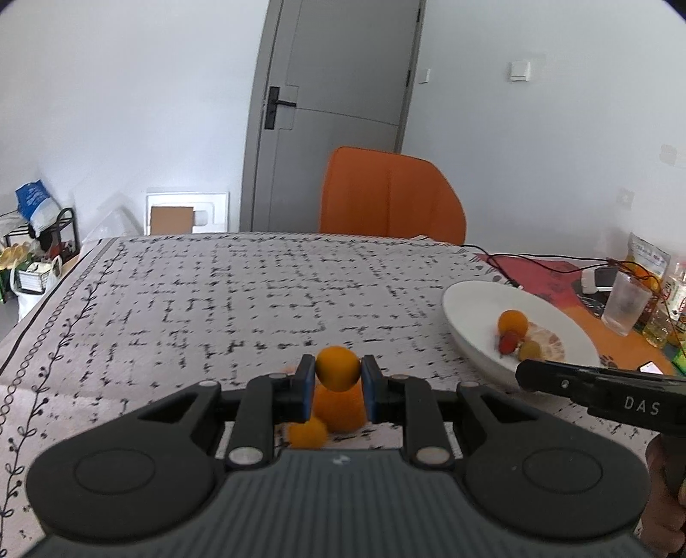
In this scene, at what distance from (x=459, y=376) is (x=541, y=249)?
87.6 centimetres

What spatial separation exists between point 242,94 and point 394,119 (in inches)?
33.67

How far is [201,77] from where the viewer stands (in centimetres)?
122.3

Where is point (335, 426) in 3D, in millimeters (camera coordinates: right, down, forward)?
(-3, 92, 198)

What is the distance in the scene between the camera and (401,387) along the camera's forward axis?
100 millimetres

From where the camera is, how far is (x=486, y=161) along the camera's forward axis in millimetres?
1126

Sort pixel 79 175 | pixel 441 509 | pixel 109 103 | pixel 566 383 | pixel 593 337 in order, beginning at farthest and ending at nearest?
1. pixel 79 175
2. pixel 109 103
3. pixel 593 337
4. pixel 566 383
5. pixel 441 509

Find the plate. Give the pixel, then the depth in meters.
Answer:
(471, 308), 0.357 meters

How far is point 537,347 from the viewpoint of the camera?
29.0 centimetres

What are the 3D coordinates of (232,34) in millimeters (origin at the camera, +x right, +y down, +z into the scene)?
(-536, -1261, 1150)

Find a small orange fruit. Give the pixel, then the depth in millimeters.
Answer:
(308, 432), 183 millimeters

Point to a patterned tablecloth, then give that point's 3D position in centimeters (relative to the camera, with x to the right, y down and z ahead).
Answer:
(214, 301), at (-13.2, 1.5, 31.9)

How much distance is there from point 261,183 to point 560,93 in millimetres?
1444

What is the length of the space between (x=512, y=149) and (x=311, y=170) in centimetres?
104.0

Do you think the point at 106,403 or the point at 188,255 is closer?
the point at 106,403

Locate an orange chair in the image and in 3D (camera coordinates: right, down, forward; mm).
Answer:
[389, 197], at (141, -251, 869)

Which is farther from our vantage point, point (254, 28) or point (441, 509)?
point (254, 28)

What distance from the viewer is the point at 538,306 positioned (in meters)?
0.366

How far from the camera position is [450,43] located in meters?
1.182

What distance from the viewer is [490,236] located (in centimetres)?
114.5

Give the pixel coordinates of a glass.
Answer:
[624,302]

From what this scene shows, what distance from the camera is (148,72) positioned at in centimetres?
110.3
